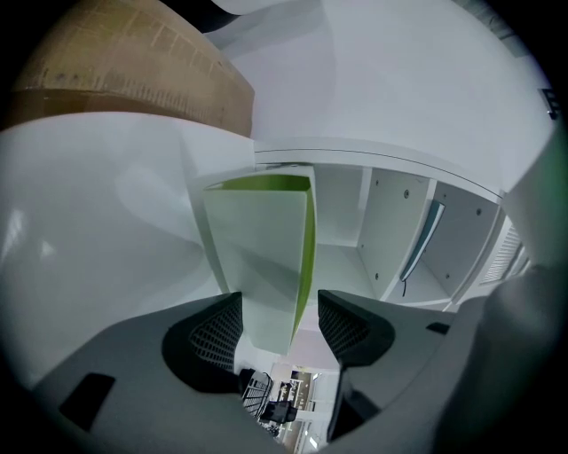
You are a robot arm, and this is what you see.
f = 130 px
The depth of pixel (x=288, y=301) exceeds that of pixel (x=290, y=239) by 2.1 cm.
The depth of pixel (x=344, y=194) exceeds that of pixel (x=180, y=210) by 29.5 cm.
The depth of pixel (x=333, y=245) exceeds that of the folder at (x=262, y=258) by 36.5 cm.
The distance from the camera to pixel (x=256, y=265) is 7.7 cm.
